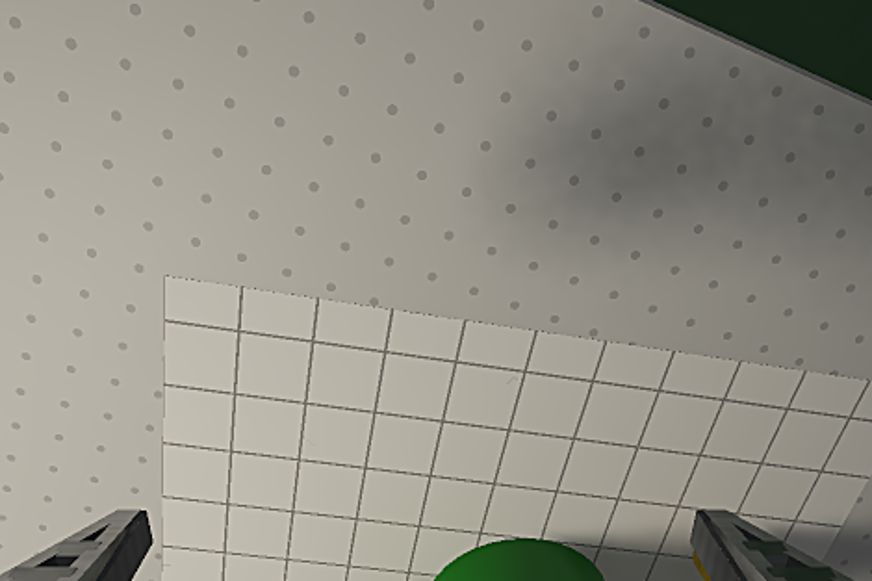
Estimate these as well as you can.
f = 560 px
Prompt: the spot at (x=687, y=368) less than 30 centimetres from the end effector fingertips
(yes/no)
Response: yes

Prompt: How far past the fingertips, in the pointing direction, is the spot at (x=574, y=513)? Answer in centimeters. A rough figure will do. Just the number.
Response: 12

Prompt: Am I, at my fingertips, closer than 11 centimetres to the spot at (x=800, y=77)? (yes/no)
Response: no

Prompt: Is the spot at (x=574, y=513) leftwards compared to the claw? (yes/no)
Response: no

